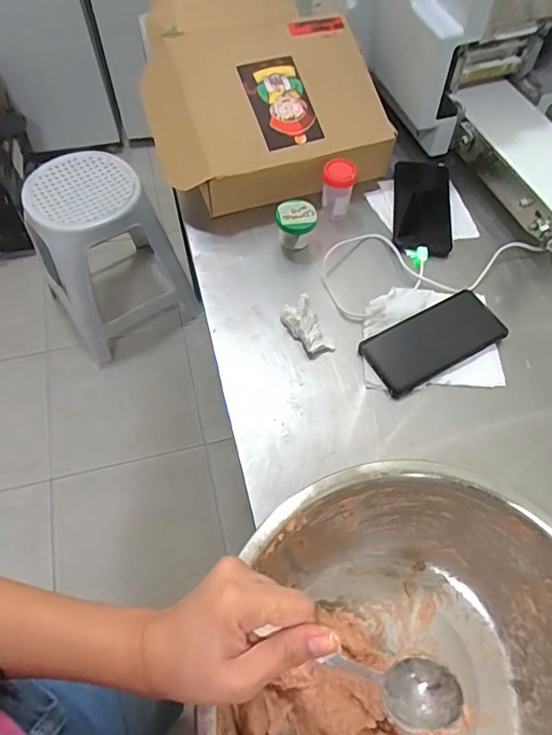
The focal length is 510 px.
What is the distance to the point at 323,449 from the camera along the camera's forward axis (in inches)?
21.20

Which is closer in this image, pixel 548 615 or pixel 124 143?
pixel 548 615

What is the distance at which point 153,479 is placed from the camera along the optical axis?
1.328 metres

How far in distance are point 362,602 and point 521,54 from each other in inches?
28.26

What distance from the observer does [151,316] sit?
149.0cm

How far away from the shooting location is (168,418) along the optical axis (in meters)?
1.391

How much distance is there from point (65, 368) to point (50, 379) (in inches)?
2.01

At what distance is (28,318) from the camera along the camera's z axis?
5.185 ft

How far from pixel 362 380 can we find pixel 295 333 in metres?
0.093

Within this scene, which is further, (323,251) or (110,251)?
(110,251)

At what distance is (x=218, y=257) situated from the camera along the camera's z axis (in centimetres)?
66.2

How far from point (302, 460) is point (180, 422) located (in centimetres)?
90.1

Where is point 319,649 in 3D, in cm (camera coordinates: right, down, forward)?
(2.4, 15.2, 27.8)

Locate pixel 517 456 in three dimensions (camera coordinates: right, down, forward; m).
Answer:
(0.262, 0.097, 0.552)

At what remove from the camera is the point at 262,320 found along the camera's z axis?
0.612m

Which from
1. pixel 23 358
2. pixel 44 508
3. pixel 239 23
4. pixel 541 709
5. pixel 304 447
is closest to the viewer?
pixel 541 709

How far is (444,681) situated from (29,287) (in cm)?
165.4

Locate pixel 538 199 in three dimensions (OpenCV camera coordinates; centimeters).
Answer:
(32.0, -20.4, 61.4)

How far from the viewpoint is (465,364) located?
0.575 meters

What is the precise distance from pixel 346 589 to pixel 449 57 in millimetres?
609

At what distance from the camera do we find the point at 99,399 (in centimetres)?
143.8

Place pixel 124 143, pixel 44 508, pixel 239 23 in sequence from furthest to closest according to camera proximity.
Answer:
pixel 124 143, pixel 44 508, pixel 239 23

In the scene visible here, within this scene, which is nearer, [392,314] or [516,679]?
[516,679]
